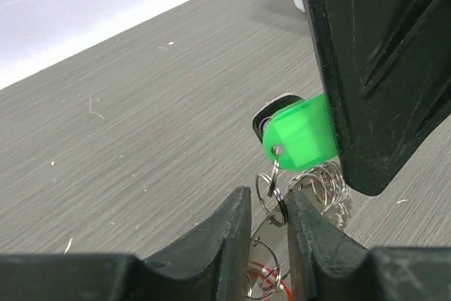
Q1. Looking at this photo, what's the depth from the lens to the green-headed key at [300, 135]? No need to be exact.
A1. The camera is 12 centimeters from the green-headed key at [300, 135].

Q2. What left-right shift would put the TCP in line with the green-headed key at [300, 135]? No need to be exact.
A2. Roughly 1 centimeter right for the green-headed key at [300, 135].

